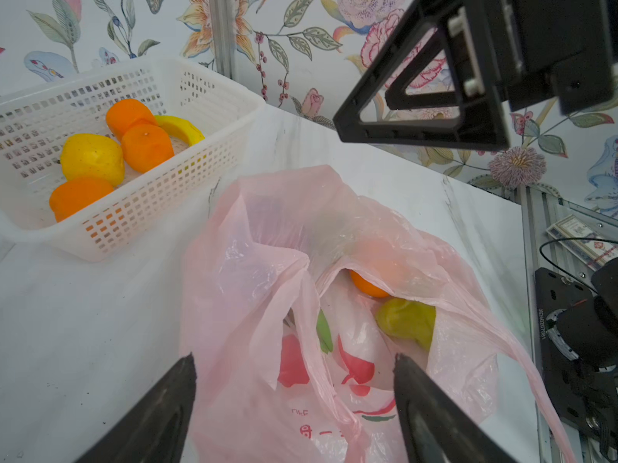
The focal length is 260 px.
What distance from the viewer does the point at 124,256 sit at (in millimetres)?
324

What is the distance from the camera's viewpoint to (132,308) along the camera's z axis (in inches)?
11.43

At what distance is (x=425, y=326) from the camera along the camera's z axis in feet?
0.930

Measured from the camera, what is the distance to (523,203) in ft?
1.705

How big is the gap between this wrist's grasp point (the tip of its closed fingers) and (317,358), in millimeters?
139

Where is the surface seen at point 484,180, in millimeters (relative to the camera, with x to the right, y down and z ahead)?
(380, -104, 584)

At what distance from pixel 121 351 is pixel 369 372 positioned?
262 mm

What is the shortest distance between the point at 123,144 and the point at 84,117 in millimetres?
100

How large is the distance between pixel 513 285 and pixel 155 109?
66.6 centimetres

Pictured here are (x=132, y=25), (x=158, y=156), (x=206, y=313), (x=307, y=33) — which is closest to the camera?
(x=206, y=313)

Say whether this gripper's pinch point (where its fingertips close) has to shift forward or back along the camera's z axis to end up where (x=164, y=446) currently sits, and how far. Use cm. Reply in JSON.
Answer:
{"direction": "back", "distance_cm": 1.9}

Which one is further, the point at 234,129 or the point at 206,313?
the point at 234,129

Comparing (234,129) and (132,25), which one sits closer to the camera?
(234,129)

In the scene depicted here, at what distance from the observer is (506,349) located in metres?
0.256

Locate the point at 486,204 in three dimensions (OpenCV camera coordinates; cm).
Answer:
(32.5, -4.7, 49.6)

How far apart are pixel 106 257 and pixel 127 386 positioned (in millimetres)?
152

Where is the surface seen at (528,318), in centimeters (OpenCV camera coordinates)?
(29.3, 10.8, 36.6)

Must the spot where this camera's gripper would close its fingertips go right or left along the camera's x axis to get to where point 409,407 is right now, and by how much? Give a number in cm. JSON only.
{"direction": "right", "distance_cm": 3.7}

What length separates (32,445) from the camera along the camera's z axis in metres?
0.213

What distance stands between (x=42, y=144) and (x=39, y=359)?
0.968ft

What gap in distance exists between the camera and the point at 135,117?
39.3 cm

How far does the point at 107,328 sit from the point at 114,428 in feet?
0.919

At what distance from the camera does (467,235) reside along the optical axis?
443 mm

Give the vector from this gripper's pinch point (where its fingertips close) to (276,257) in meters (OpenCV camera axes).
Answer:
(-0.020, -0.030, 0.100)

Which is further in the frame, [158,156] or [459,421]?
[158,156]

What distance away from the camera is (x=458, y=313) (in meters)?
0.255

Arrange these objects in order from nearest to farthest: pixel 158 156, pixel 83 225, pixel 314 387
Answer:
pixel 314 387
pixel 83 225
pixel 158 156
